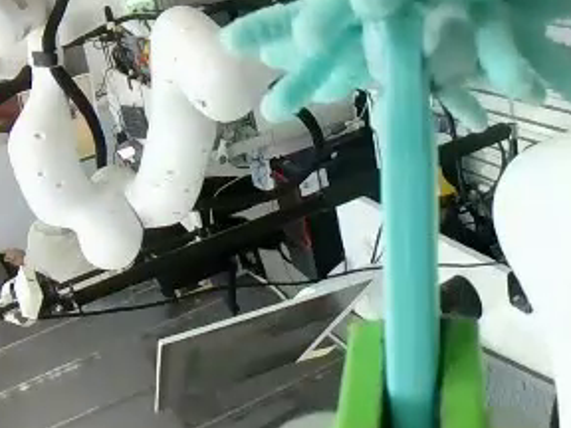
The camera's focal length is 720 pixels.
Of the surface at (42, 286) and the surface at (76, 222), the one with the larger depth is the surface at (76, 222).
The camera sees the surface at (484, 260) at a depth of one hundred four centimetres.
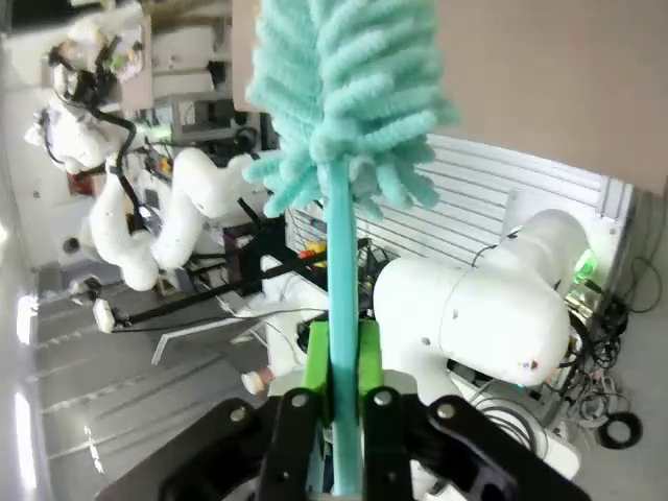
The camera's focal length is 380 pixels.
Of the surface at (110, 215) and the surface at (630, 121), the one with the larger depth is the surface at (110, 215).
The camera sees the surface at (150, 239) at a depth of one hundred seven centimetres.
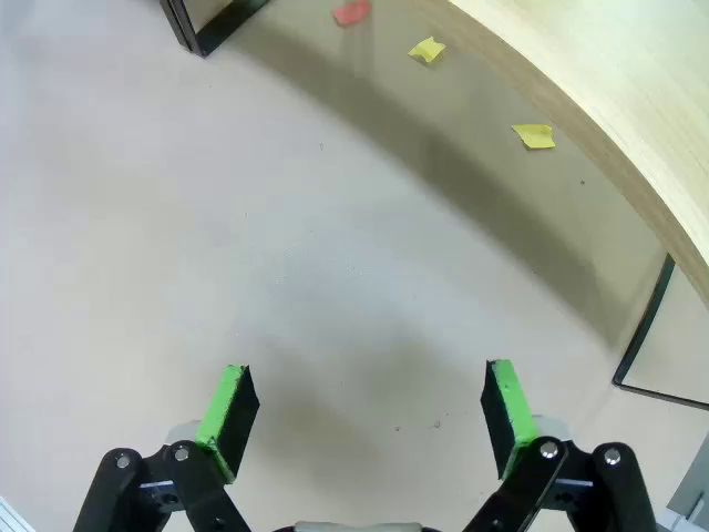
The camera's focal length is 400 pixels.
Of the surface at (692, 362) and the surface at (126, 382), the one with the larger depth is the surface at (692, 362).
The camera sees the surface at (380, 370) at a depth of twenty-four centimetres.
